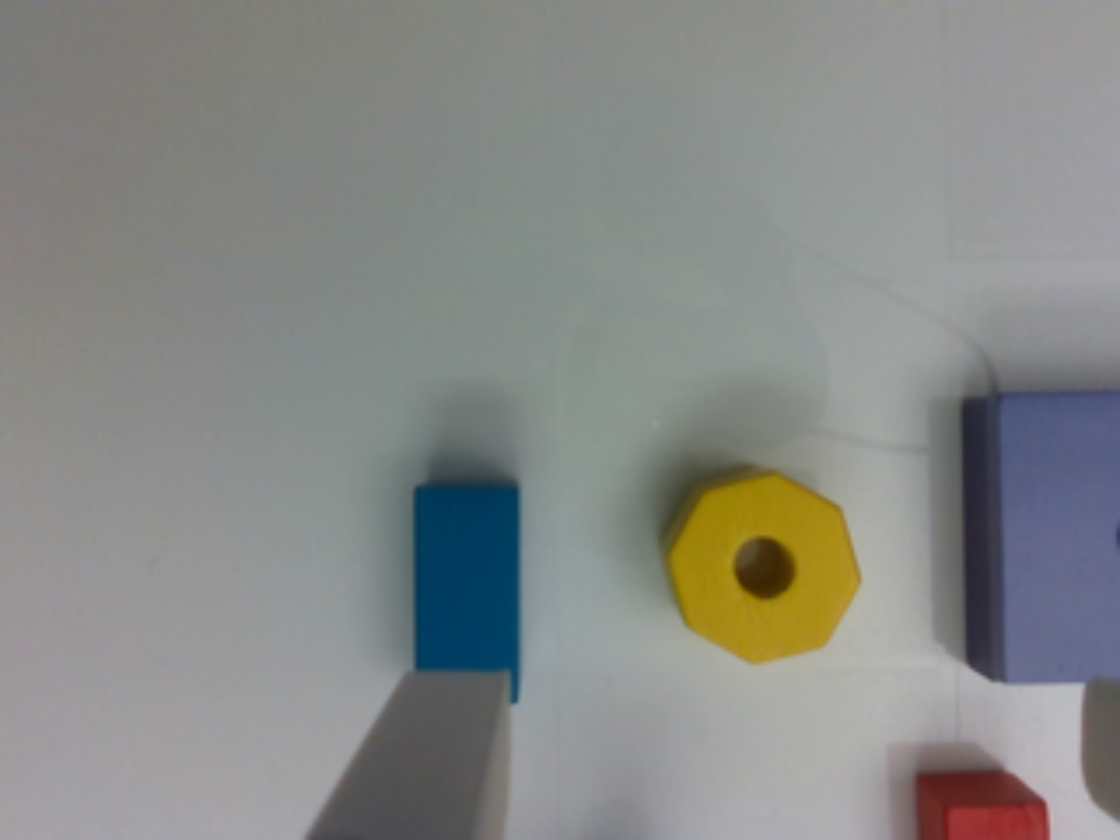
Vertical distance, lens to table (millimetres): 323
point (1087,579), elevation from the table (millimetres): 29
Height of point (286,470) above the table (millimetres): 0
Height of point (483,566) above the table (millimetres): 27
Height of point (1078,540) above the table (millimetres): 29
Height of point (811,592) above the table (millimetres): 29
